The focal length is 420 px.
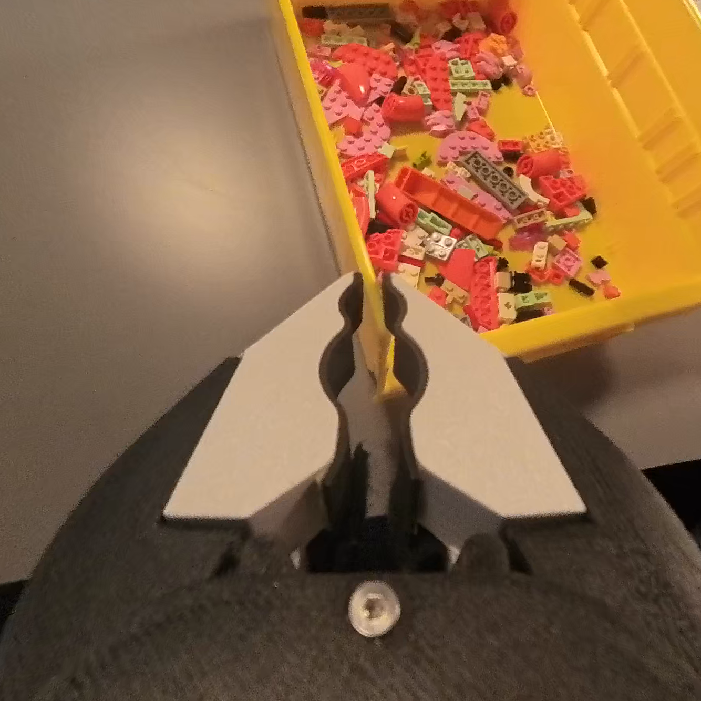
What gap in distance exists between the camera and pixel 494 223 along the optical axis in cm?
25.6

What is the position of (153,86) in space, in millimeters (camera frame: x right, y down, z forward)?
(-122, -167, 264)

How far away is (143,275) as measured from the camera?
0.237m

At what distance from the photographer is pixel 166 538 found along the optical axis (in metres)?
0.065

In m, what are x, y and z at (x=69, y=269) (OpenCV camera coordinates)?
(-0.148, -0.044, 0.233)

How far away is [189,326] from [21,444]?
0.295 ft

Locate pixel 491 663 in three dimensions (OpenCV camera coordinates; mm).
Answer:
(16, 34, 47)

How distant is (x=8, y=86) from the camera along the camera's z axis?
0.833ft

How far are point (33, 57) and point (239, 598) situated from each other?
344mm

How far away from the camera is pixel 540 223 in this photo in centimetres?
26.1

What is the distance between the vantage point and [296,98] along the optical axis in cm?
21.5

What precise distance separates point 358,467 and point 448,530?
0.155 meters

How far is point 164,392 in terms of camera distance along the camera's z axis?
224mm

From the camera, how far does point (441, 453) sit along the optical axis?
0.244ft

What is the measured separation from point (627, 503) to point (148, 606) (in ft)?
0.228

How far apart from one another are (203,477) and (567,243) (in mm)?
269

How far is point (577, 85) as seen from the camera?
26.3cm

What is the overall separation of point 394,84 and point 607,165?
0.153 meters
